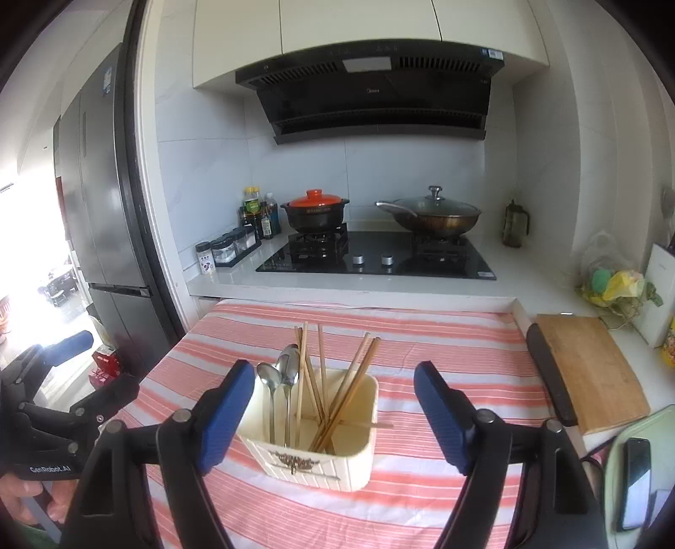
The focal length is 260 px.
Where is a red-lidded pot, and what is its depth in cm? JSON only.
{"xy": [317, 212], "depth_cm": 84.7}
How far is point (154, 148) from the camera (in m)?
0.58
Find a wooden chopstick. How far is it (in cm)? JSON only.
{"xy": [336, 416], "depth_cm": 30.0}
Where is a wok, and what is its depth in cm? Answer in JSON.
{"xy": [432, 214], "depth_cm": 69.6}
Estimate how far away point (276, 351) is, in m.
0.56
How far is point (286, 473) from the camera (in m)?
0.28
